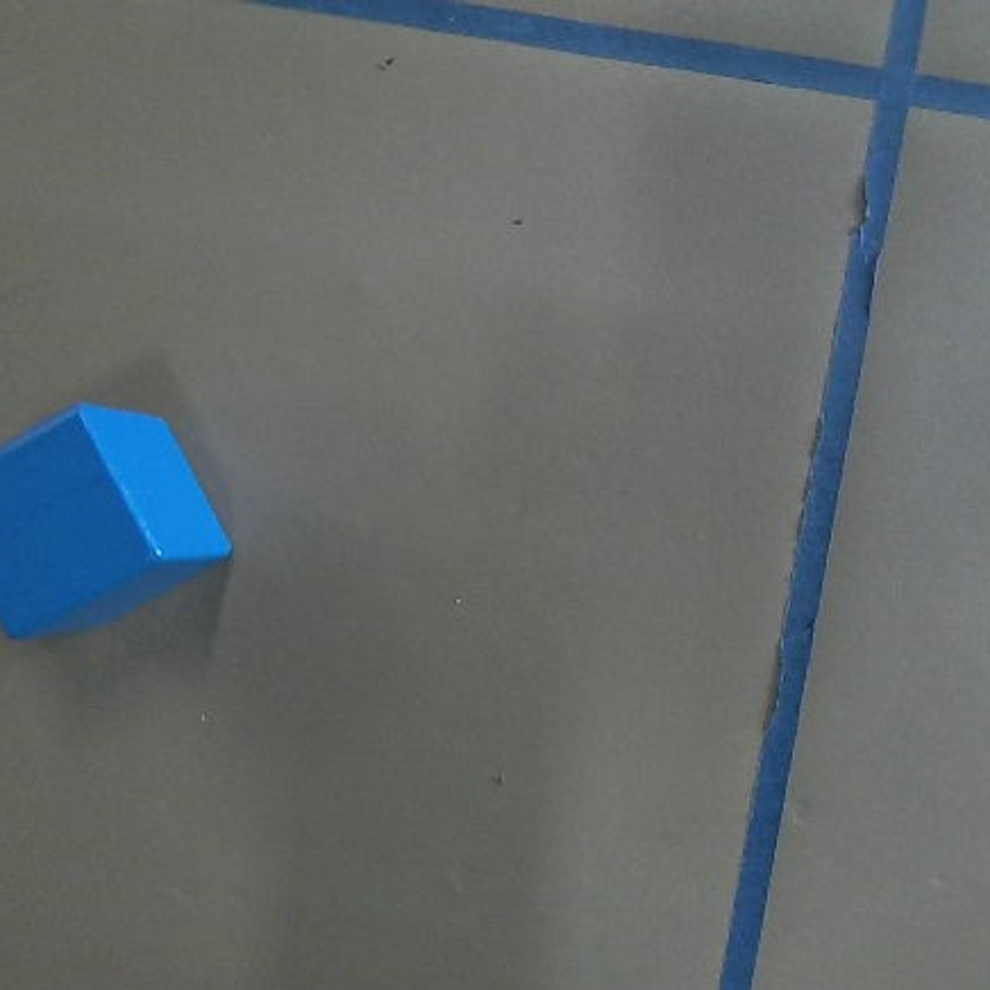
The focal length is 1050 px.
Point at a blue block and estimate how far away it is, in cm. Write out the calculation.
Position in the image: (85, 516)
Edges: (33, 430), (130, 610)
Span in pixels = √((130 − 33)² + (610 − 430)²) = 204 px
Real span ≈ 5.8 cm
Distance = focal length × real span / span in pixels = 1050 × 5.8 / 204 = 29.9 cm
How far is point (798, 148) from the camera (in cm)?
32.6
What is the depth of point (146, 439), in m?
0.314
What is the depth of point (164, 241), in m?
0.334
